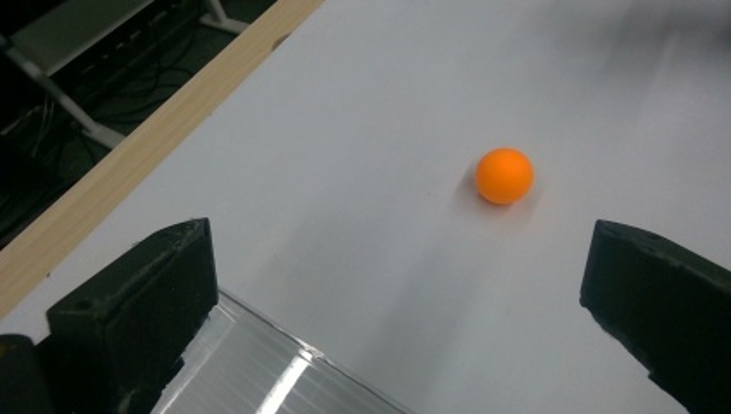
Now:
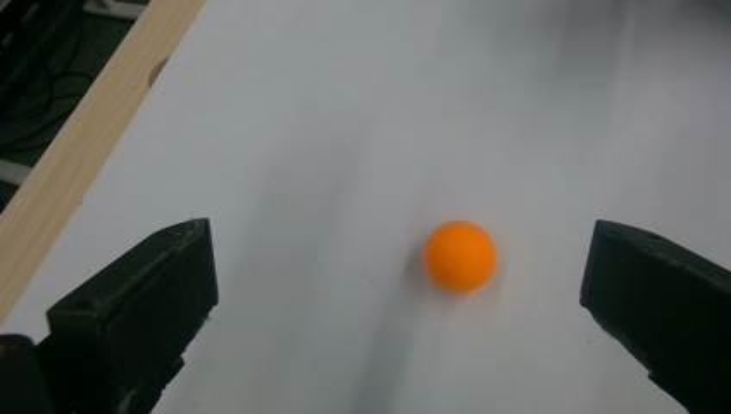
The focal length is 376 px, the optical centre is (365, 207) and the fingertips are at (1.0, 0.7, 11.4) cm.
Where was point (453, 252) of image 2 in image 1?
[497, 171]
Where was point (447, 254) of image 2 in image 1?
[492, 172]
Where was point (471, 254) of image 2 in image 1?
[512, 173]
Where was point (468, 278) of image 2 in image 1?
[508, 192]
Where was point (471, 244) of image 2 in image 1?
[513, 165]
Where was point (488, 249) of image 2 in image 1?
[527, 170]
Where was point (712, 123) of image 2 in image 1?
out of view
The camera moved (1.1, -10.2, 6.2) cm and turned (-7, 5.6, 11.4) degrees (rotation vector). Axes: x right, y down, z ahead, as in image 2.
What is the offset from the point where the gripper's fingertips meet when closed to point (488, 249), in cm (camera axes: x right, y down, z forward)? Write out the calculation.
Same point in image 1: (527, 170)
Lens distortion: small
Without the rotation = (527, 170) rotated by (7, -5.6, -11.4) degrees = (474, 98)
Parallax in y = 98 − 249 = -151 px
Pixels from centre = 98 − 207 = -109 px
Depth = (focal length × move down − pixels from centre × move ahead) ÷ parallax = (376 × (-10.2) − (-109) × 6.2) ÷ (-151) = (-3835.2 − (-675.8)) ÷ (-151) = -3159.4 ÷ (-151) = 20.9 cm
Right of the camera = (x − centre x) × depth ÷ focal length = (488 − 365) × 20.9 ÷ 376 = 6.8 cm
Down from the camera = (y − centre y) × depth ÷ focal length = (249 − 207) × 20.9 ÷ 376 = 2.3 cm
Offset = (right, down, depth) − fingertips = (6.8, 2.3, 20.9) − (1.0, 0.7, 11.4) = (5.8, 1.6, 9.5) cm
Is that point where the fingertips would close? no
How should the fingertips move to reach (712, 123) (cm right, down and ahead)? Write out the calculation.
Same point in image 1: out of view, so can't triangulate
Depth by eye ≈ 24.4 cm
Right of the camera ≈ 22.8 cm
Down from the camera ≈ -5.5 cm
Offset = (right, down, depth) − fingertips = (22.8, -5.5, 24.4) − (1.0, 0.7, 11.4) = (21.8, -6.2, 13.0) cm
Is that point where the fingertips would close? no
